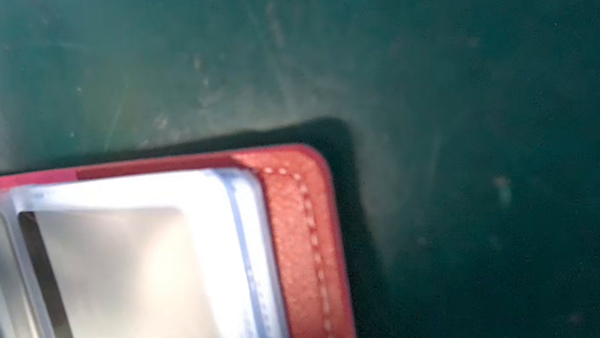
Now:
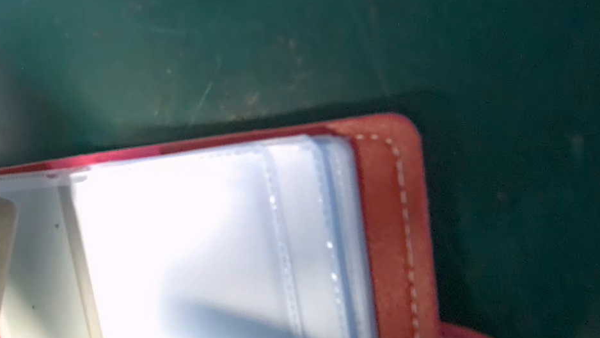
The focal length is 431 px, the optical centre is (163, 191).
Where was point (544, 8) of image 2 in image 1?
[459, 26]
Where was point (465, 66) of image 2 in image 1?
[377, 93]
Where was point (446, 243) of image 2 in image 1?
[366, 290]
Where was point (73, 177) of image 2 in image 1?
out of view
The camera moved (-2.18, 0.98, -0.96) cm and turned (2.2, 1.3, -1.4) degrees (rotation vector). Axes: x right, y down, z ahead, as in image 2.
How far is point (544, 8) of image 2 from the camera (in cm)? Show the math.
Same point in image 1: (459, 26)
Lens distortion: small, but non-square pixels can throw off triangulation
Depth by eye: about 6.8 cm
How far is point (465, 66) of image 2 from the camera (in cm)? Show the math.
Same point in image 1: (377, 93)
Lens distortion: small, but non-square pixels can throw off triangulation
Depth by eye: about 7.5 cm
